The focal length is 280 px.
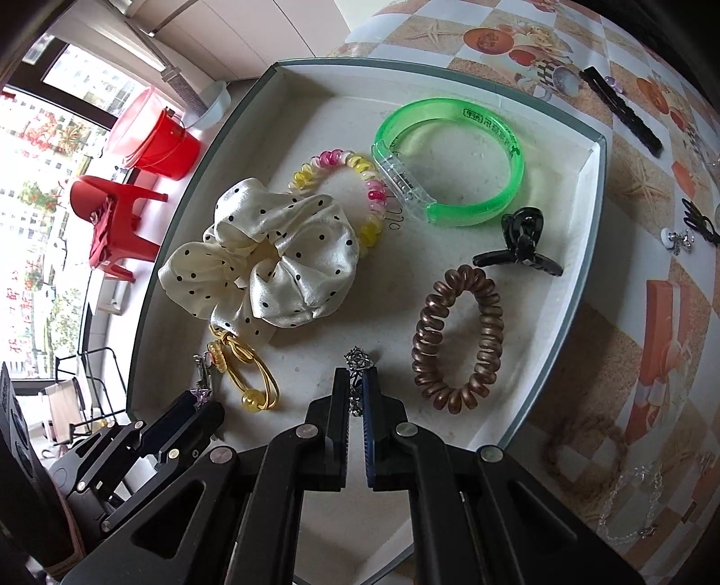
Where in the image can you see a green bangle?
(450, 162)

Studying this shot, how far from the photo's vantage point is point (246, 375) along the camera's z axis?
0.151 meters

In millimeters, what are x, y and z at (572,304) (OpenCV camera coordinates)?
(81, -1, 79)

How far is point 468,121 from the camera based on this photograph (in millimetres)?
119

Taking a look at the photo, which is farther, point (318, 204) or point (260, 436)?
point (260, 436)

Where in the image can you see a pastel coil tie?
(347, 189)

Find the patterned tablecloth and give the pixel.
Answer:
(630, 252)

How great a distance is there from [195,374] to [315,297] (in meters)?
0.123

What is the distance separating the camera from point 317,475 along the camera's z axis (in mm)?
64

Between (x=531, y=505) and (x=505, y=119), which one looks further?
(x=505, y=119)

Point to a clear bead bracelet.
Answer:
(630, 509)

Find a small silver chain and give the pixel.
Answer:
(357, 378)

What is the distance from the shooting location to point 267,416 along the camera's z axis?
145 mm

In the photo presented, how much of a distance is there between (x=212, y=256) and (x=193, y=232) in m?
0.061

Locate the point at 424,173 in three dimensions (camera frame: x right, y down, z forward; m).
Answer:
(0.037, -0.068, 0.127)

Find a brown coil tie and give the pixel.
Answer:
(459,342)

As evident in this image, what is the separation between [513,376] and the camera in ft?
0.354

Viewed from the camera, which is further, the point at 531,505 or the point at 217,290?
the point at 217,290

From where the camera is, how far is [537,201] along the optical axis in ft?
0.357

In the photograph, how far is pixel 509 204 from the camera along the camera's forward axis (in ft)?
0.368

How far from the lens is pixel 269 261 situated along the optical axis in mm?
121

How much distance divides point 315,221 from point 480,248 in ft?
0.248

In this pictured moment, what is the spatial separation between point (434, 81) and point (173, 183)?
1.510 m
